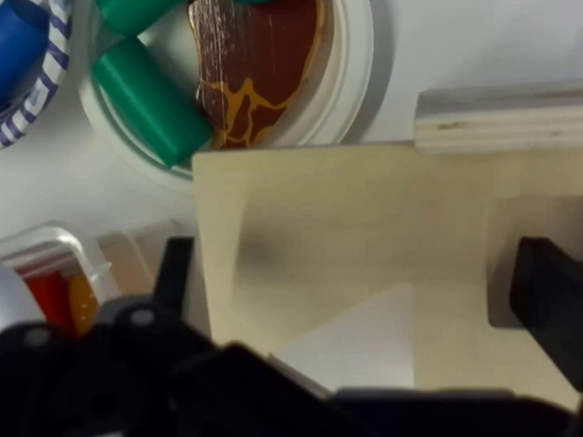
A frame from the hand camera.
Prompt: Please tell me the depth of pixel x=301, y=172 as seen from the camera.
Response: Approximately 174 mm.

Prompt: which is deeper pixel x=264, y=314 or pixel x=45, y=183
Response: Looks like pixel x=45, y=183.

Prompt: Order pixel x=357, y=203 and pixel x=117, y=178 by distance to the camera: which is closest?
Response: It's pixel x=357, y=203.

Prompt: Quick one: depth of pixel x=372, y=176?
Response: It's about 170 mm away.

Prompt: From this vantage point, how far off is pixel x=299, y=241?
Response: That's 180 mm.

